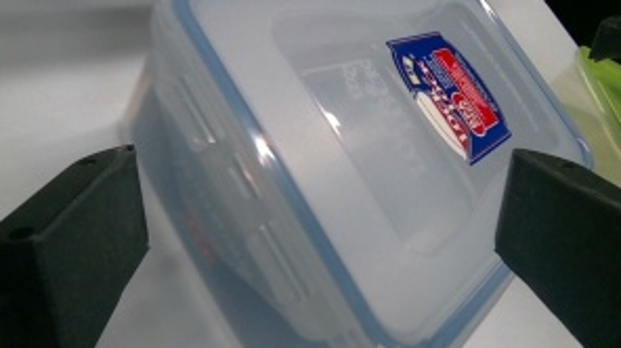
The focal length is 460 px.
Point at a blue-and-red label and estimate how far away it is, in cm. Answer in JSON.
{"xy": [450, 93], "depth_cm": 17.3}
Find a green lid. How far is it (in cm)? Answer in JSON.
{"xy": [619, 87], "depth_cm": 40.9}
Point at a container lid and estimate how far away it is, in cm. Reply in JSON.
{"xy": [384, 93], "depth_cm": 15.1}
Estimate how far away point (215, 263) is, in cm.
15.1
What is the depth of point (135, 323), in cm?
14.0
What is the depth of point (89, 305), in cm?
7.8
